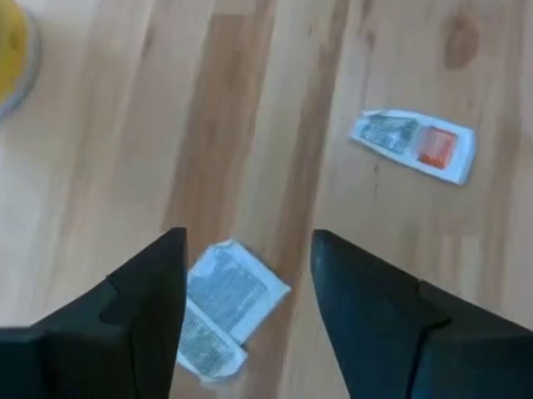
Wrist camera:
[request] I want to know how far the white packet seen at (427, 143) is from the camera. [millimetres] Answer in JSON.
[reply] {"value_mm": 219}
[request] How wide is the white packet seen at (427, 143), so I know how far to open the claw, in millimetres? Answer in JSON.
[reply] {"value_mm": 31}
[request] The white packet seen at (427, 143): how long, in millimetres? Answer in JSON.
[reply] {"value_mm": 64}
